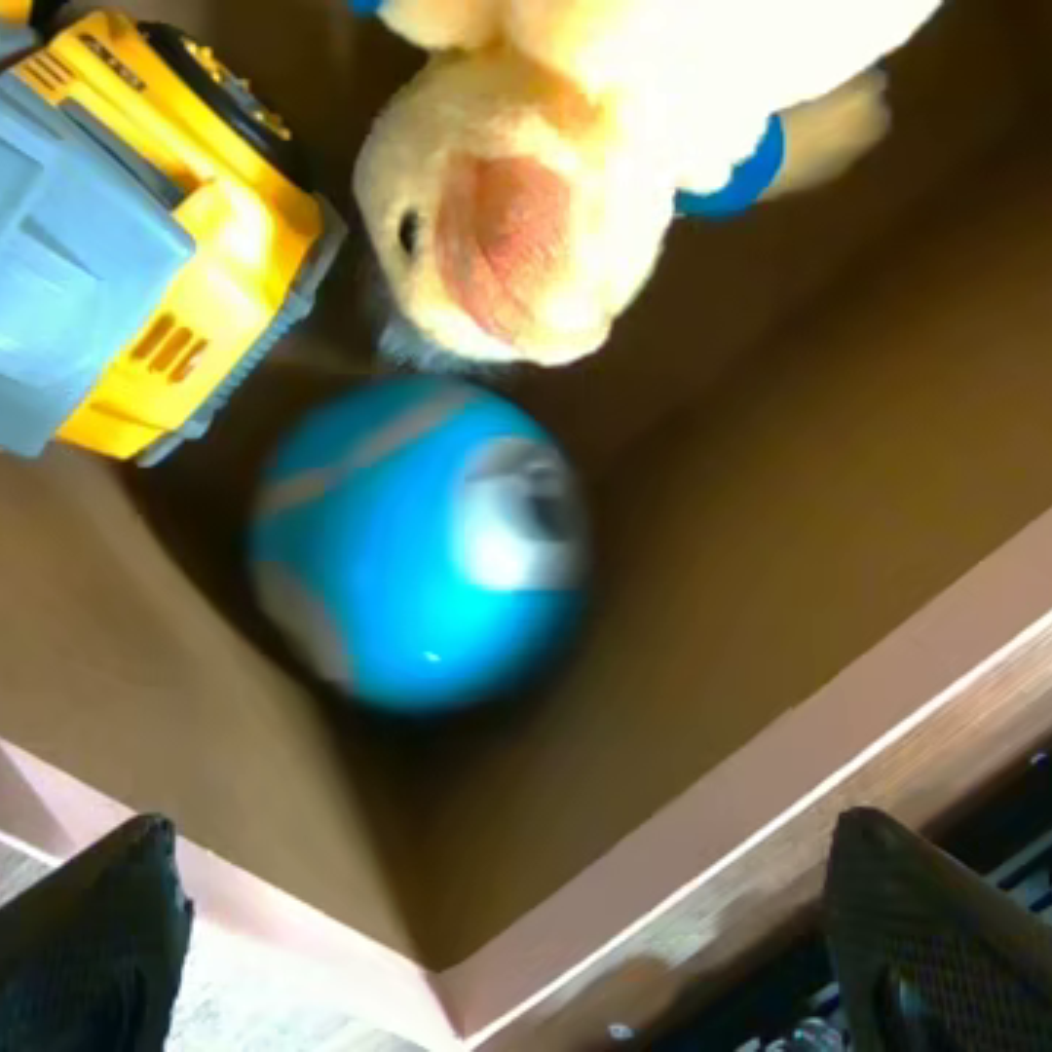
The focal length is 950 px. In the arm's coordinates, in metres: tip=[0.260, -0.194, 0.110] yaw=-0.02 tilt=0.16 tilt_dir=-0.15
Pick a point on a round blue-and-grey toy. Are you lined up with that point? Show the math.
Round blue-and-grey toy: at (416, 527)
Going straight down, the gripper lands at: (440, 539)
Error right in the picture ≈ -0.004 m
Error up in the picture ≈ 0.002 m
Picture right, in the arm's axes = (cos(yaw), sin(yaw)) = (cos(-0.02), sin(-0.02)) = (1.000, -0.020)
Picture up, in the arm's axes = (-sin(yaw), cos(yaw)) = (0.020, 1.000)
Move = error right · picture right + error up · picture up = -0.004 · (1.000, -0.020) + 0.002 · (0.020, 1.000) = (-0.004, 0.002) m
Target = tip + move = (0.260, -0.194) + (-0.004, 0.002) = (0.256, -0.192) m
Distance to move = √((-0.004)² + 0.002²) = 0.004 m
Lined up (within 0.02 m)? 0.004 < 0.02, so yes
